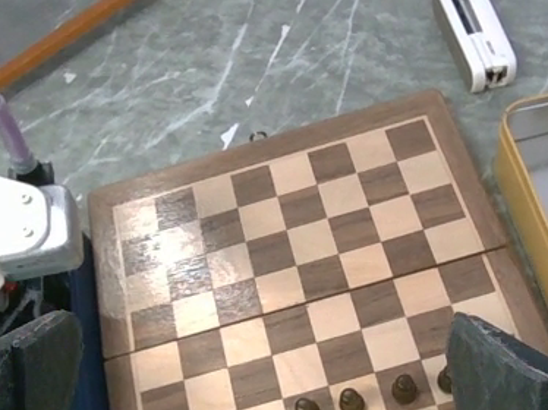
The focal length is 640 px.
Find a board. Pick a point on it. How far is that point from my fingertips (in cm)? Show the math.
Where the fingertips would meet: pixel (262, 332), depth ≈ 14.9 cm
Board: pixel (299, 254), depth ≈ 45.2 cm
Ahead = object depth - fingertip depth = 45.2 - 14.9 = 30.3 cm
Right of the fingertips ≈ 1.5 cm
Down from the fingertips ≈ -1.7 cm
Total distance = sqrt(ahead^2 + right^2 + down^2) = sqrt(30.3^2 + 1.5^2 + (-1.7)^2) = 30.4 cm
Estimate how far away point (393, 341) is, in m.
0.414
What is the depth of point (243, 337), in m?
0.431
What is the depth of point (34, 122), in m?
0.578
